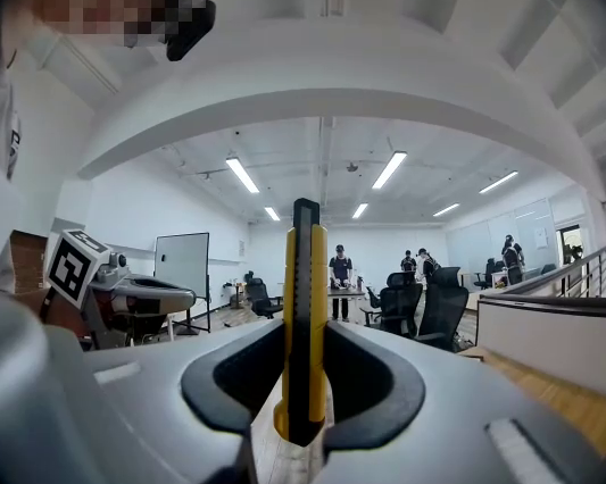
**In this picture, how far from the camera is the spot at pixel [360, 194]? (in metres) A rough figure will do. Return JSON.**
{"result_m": 5.5}

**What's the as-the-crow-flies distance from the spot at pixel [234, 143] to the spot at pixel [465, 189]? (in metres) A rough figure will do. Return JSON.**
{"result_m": 6.9}

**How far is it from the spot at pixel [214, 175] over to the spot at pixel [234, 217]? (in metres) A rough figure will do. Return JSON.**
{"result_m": 2.1}

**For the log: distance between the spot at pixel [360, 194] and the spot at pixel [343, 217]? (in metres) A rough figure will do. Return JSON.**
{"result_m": 1.0}

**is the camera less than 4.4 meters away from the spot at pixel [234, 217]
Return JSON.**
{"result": false}

